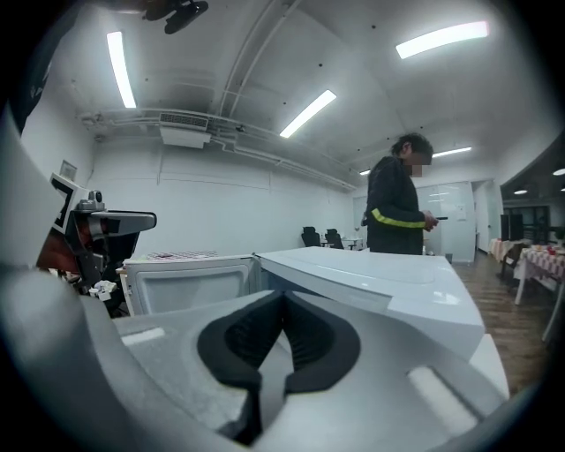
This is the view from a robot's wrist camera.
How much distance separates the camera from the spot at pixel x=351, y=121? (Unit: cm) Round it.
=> 274
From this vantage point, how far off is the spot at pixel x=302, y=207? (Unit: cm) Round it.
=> 423
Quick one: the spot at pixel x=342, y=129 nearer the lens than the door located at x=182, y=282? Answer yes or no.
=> No
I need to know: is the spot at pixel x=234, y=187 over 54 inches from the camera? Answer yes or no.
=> Yes
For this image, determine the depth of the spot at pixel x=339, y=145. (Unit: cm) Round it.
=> 389
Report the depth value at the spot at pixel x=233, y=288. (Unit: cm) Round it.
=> 36
